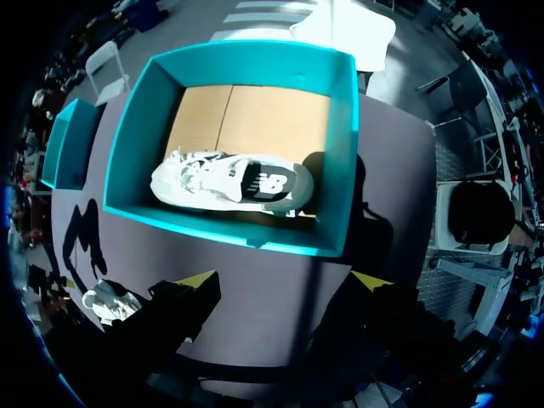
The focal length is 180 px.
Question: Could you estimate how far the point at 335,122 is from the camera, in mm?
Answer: 267 mm

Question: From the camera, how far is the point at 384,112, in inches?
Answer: 12.9 in

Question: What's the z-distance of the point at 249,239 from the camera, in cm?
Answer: 19.1 cm

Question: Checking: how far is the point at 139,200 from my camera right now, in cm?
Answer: 27.6 cm

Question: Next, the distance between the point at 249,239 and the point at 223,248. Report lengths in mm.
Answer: 163 mm

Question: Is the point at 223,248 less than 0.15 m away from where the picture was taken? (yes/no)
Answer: No

